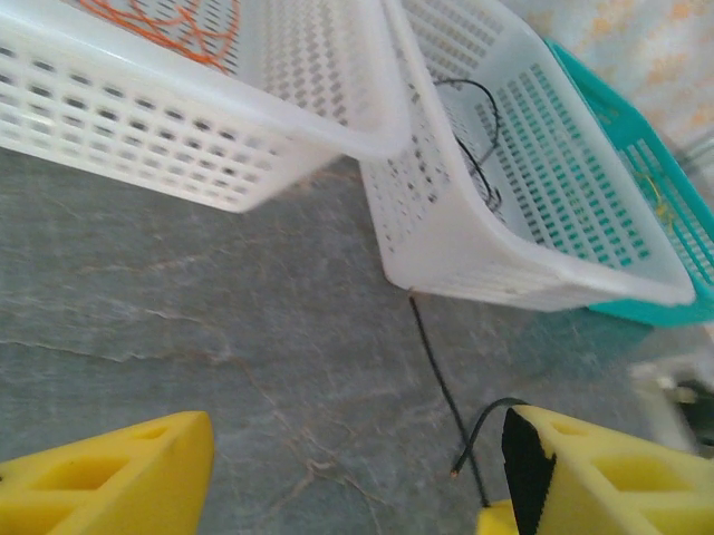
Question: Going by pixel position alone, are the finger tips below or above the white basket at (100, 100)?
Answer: The finger tips appear below the white basket at (100, 100) in the image.

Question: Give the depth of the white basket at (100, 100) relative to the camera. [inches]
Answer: About 6.1 in.

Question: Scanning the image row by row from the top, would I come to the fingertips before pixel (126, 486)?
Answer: Yes.

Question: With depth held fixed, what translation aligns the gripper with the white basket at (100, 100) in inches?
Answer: Move 3.6 in to the left and 2.3 in up to align with the white basket at (100, 100).

